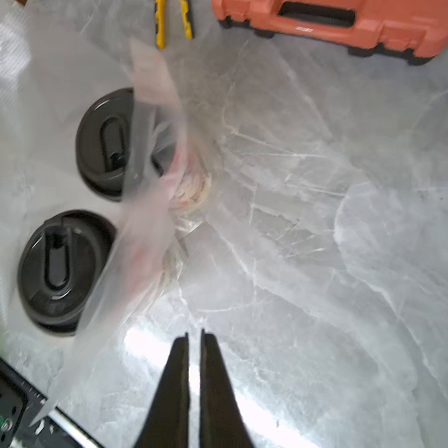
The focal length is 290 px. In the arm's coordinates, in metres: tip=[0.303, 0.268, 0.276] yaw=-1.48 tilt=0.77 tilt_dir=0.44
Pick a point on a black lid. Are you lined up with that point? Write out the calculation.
Black lid: pixel (68, 246)
Where the gripper would land if lowered vertically: (260, 293)
Offset right in the image ≈ -0.119 m
Offset up in the image ≈ 0.039 m
Image right, in the arm's axes = (cos(yaw), sin(yaw)) = (cos(-1.48), sin(-1.48)) = (0.091, -0.996)
Image up, in the arm's axes = (-sin(yaw), cos(yaw)) = (0.996, 0.091)
Move = offset right × image right + offset up × image up = -0.119 × (0.091, -0.996) + 0.039 × (0.996, 0.091) = (0.028, 0.122) m
New position = tip + move = (0.303, 0.268) + (0.028, 0.122) = (0.331, 0.390) m
Distance to move = √(0.028² + 0.122²) = 0.125 m
Lined up (within 0.02 m)? 0.125 ≥ 0.02, so no
